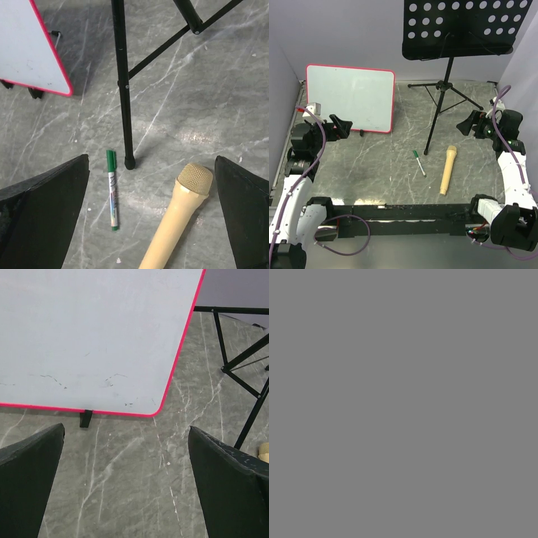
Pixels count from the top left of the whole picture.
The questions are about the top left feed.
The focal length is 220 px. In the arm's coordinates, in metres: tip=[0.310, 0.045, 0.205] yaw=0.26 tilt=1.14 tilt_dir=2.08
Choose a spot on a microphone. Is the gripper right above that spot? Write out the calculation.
Microphone: pixel (180, 219)
Spot straight below the gripper: (221, 170)
Error right in the image: about -0.049 m
Error up in the image: about -0.065 m
Image right, in the arm's axes = (cos(yaw), sin(yaw)) = (cos(0.26), sin(0.26)) = (0.966, 0.257)
Image up, in the arm's axes = (-sin(yaw), cos(yaw)) = (-0.257, 0.966)
Move = error right * image right + error up * image up = -0.049 * (0.966, 0.257) + (-0.065) * (-0.257, 0.966) = (-0.031, -0.075) m
Target = tip + move = (0.310, 0.045) + (-0.031, -0.075) = (0.279, -0.030) m
Distance to move = sqrt((-0.031)^2 + (-0.075)^2) = 0.081 m
Lined up (within 0.02 m)? 0.081 >= 0.02, so no
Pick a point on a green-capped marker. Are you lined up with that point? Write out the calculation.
Green-capped marker: pixel (111, 191)
Spot straight below the gripper: (221, 170)
Error right in the image: about -0.193 m
Error up in the image: about -0.033 m
Image right, in the arm's axes = (cos(yaw), sin(yaw)) = (cos(0.26), sin(0.26)) = (0.966, 0.257)
Image up, in the arm's axes = (-sin(yaw), cos(yaw)) = (-0.257, 0.966)
Move = error right * image right + error up * image up = -0.193 * (0.966, 0.257) + (-0.033) * (-0.257, 0.966) = (-0.178, -0.081) m
Target = tip + move = (0.310, 0.045) + (-0.178, -0.081) = (0.132, -0.036) m
Distance to move = sqrt((-0.178)^2 + (-0.081)^2) = 0.196 m
Lined up (within 0.02 m)? 0.196 >= 0.02, so no
